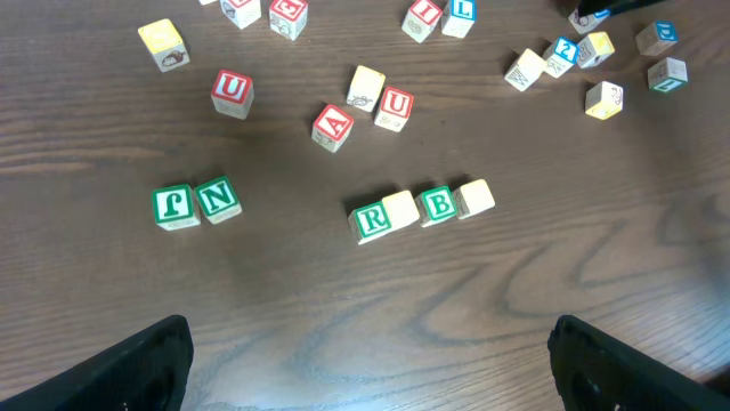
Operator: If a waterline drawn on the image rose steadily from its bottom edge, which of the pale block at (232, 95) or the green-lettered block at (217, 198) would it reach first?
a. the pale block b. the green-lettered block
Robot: b
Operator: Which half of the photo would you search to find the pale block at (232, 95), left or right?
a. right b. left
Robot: b
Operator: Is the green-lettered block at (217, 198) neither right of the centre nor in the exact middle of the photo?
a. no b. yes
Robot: b
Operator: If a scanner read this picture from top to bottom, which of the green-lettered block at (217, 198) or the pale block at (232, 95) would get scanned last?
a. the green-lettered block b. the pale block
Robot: a
